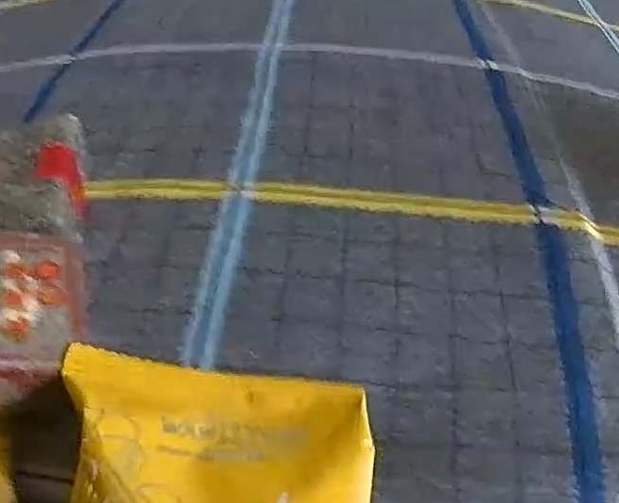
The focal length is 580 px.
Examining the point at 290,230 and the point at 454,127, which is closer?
the point at 290,230

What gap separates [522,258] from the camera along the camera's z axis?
0.588ft

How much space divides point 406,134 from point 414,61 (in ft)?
0.21

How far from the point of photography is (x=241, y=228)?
0.18m

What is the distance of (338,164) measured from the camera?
209 mm

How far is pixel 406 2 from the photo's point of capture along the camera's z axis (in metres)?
0.32

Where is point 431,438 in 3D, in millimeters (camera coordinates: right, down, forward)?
(31, 45, 136)

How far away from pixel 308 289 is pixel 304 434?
58 millimetres

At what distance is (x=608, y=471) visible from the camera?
12.9 centimetres

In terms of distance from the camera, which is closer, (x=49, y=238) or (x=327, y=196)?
(x=49, y=238)

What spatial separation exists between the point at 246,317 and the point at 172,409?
50mm

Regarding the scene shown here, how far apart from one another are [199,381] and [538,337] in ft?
0.32

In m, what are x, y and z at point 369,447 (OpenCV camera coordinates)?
(0.014, 0.041, 0.118)

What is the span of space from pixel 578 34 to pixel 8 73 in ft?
1.08

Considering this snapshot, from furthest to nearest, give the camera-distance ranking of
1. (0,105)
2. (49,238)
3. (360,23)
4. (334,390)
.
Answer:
1. (360,23)
2. (0,105)
3. (49,238)
4. (334,390)

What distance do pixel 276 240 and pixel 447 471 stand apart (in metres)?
0.09

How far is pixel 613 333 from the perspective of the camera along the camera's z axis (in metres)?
0.16

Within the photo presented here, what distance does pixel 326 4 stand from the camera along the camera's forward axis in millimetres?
316

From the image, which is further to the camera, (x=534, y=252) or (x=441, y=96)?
(x=441, y=96)

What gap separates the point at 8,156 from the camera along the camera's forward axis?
0.568 ft

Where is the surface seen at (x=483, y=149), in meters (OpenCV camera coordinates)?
(0.069, -0.042, 0.219)

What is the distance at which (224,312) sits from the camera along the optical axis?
0.530 ft

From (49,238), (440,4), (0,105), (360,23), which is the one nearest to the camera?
(49,238)
